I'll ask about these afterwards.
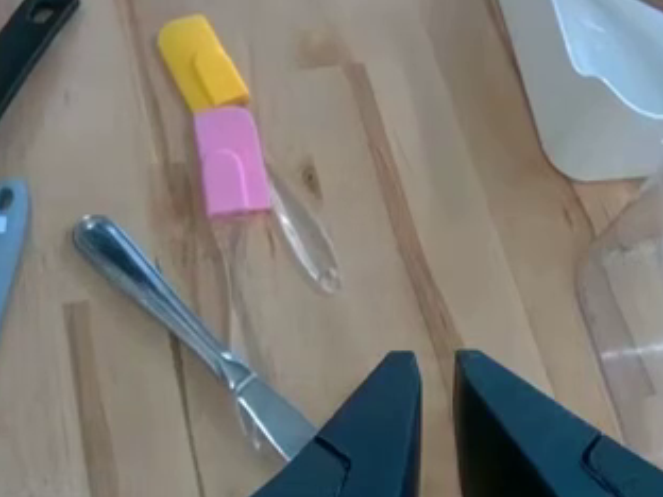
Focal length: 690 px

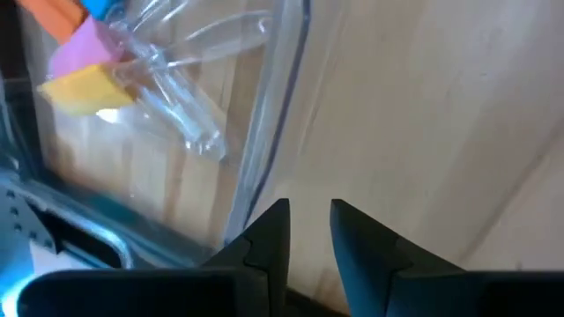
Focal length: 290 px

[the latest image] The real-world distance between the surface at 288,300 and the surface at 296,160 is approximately 4 inches.
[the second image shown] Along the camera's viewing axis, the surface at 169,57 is 7 inches out.
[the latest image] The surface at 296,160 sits 7 inches from the camera.
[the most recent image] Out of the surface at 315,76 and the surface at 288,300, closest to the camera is the surface at 315,76.
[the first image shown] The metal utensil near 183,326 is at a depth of 13 inches.
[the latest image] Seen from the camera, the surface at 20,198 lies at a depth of 10 inches.
